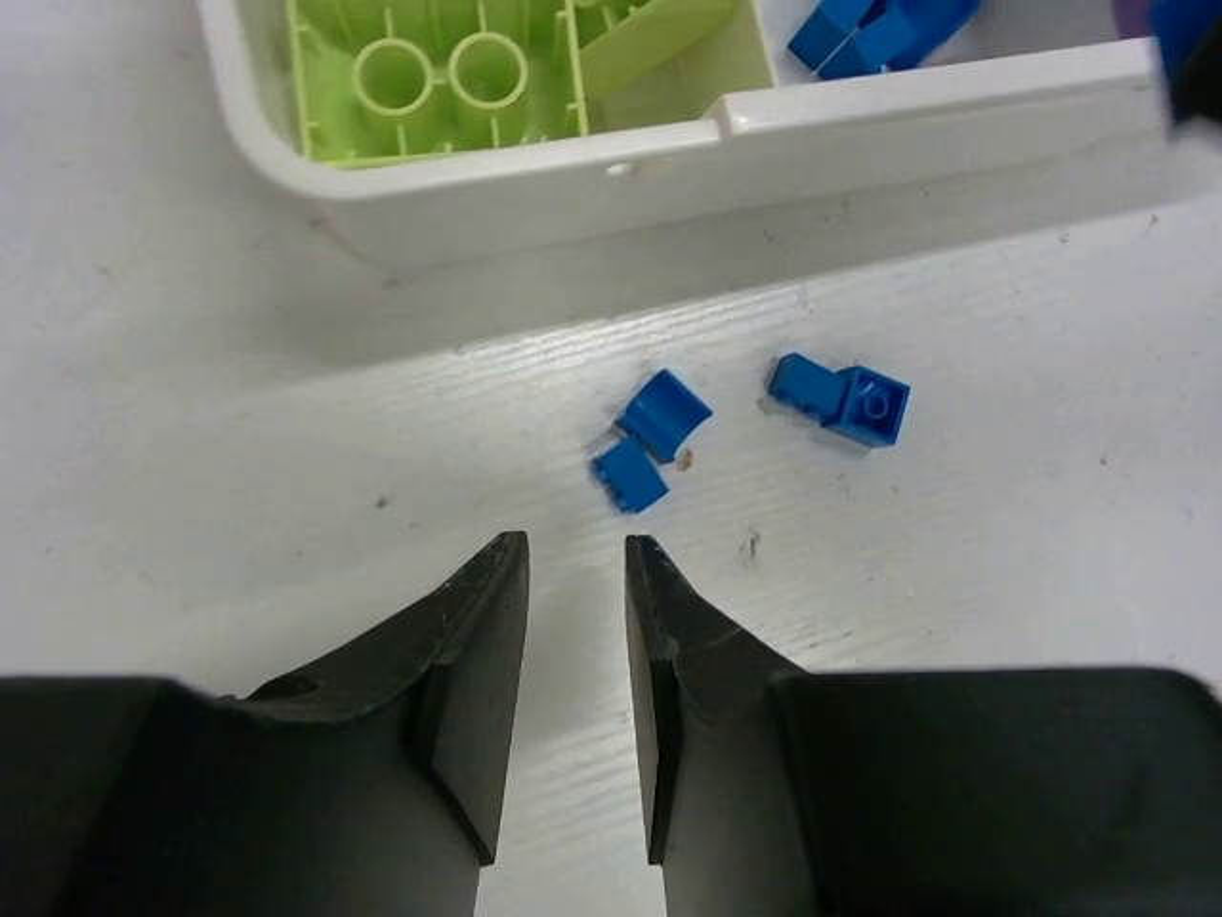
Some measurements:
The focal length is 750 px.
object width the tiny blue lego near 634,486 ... 1.1 centimetres
